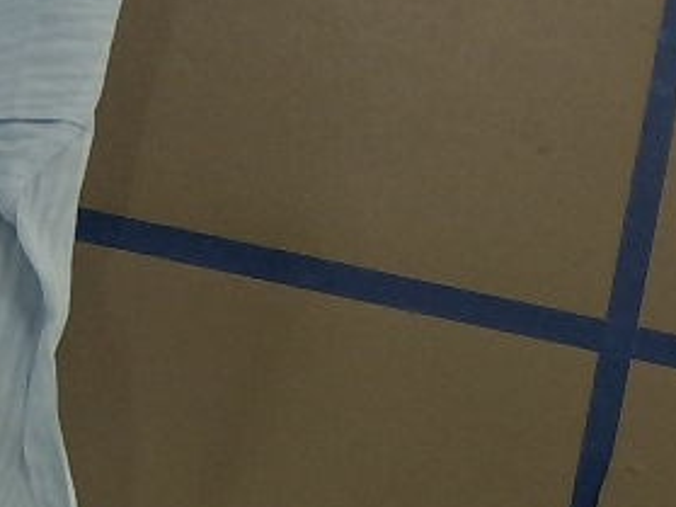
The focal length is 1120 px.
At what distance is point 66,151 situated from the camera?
1.032 feet

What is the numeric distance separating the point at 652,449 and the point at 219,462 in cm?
13.0

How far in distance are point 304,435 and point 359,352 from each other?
0.097 ft

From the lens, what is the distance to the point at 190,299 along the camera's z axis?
12.87 inches

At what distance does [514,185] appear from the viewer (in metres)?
0.350

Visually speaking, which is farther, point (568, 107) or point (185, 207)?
point (568, 107)

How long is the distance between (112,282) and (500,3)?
0.477 ft

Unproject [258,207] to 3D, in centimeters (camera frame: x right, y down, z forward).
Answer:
(-2.4, -1.4, 33.4)

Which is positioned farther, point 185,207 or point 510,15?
point 510,15

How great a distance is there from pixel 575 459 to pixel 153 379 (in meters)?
0.128

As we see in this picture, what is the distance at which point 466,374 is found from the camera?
0.339 meters

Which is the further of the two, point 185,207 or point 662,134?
point 662,134

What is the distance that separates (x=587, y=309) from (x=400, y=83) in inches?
3.46

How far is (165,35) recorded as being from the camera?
0.337 metres

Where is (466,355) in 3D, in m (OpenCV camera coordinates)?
(0.038, 0.031, 0.340)

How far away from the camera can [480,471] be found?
33.6cm

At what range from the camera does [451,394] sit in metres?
0.338

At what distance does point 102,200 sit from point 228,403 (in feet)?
0.231

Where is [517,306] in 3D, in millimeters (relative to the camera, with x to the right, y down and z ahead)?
(53, 16, 345)

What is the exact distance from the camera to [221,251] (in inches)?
13.02

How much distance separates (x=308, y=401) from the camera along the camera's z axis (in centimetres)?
32.9
